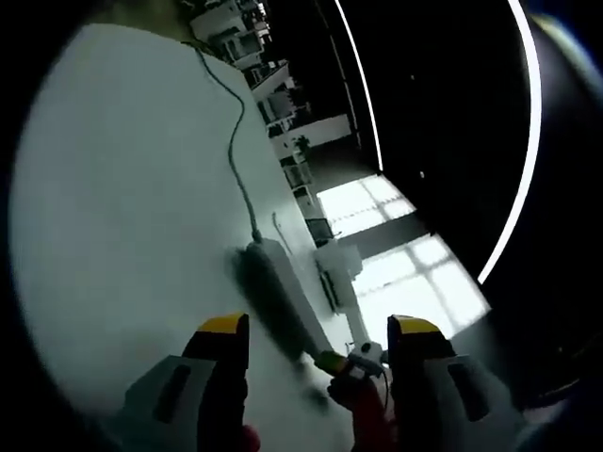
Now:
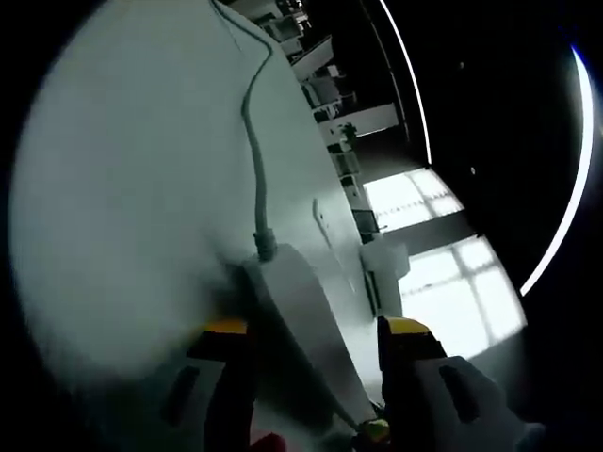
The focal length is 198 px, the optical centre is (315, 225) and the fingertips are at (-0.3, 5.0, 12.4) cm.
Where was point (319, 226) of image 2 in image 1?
[280, 233]
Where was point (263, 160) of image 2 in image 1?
[246, 190]
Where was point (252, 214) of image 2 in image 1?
[246, 221]
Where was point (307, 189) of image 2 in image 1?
[269, 206]
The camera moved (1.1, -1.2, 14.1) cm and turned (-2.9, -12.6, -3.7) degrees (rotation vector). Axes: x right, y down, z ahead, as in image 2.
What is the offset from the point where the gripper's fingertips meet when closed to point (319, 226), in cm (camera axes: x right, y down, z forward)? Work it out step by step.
In image 1: (280, 233)
Lens distortion: small
With the camera's turn undone = (280, 233) rotated by (2.9, 12.6, 3.7) degrees = (324, 222)
Parallax in x = 324 − 319 = 5 px, too small to triangulate
Depth ≈ 35.7 cm
Right of the camera = (x − centre x) × depth ÷ focal length = (319 − 315) × 35.7 ÷ 198 = 0.7 cm
Down from the camera = (y − centre y) × depth ÷ focal length = (226 − 225) × 35.7 ÷ 198 = 0.2 cm
From the fingertips = (right, down, depth) − fingertips = (0.7, 0.2, 35.7) − (-0.3, 5.0, 12.4) = (1.0, -4.8, 23.3) cm
Between the fingers? no
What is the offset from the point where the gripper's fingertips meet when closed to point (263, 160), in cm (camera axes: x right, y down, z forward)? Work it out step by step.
In image 1: (246, 190)
Lens distortion: too large to triangulate
Depth ≈ 20.7 cm
Right of the camera ≈ -5.8 cm
Down from the camera ≈ -7.3 cm
From the fingertips = (right, down, depth) − fingertips = (-5.8, -7.3, 20.7) − (-0.3, 5.0, 12.4) = (-5.5, -12.3, 8.3) cm
Between the fingers? no
